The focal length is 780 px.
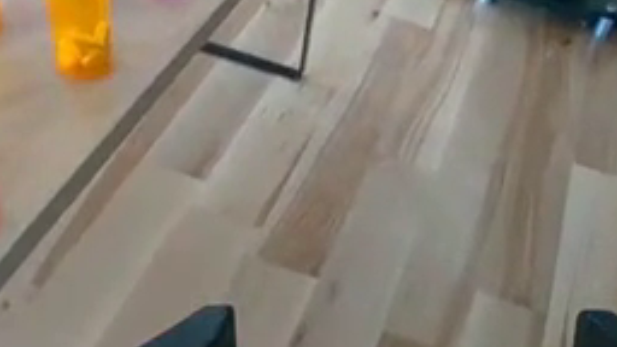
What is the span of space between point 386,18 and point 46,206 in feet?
1.419

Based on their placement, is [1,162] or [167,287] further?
[167,287]

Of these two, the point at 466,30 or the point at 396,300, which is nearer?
the point at 396,300

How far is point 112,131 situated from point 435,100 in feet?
1.070

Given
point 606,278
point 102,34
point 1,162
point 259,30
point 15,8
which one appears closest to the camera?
point 1,162

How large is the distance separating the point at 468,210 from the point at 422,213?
0.031 metres

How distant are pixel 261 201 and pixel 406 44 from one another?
21.4cm

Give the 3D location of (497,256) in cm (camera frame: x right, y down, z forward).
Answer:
(11.6, 5.1, 47.1)

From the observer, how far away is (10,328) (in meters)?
0.400

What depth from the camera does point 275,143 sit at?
524 mm

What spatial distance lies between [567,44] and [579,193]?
18.3 cm

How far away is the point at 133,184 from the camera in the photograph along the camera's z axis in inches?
18.97

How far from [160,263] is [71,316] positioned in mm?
56

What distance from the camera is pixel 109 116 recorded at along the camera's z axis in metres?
0.303

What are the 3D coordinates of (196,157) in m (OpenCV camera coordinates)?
(-0.071, -0.009, 0.506)

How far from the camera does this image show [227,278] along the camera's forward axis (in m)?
0.438

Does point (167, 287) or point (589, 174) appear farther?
point (589, 174)

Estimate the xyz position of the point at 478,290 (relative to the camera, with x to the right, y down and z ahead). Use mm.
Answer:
(100, 69, 450)

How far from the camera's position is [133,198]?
474mm

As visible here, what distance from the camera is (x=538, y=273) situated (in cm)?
46.4

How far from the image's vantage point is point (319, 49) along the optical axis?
1.986ft

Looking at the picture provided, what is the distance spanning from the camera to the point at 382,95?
0.574m

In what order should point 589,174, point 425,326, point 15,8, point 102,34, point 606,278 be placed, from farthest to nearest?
1. point 589,174
2. point 606,278
3. point 425,326
4. point 15,8
5. point 102,34
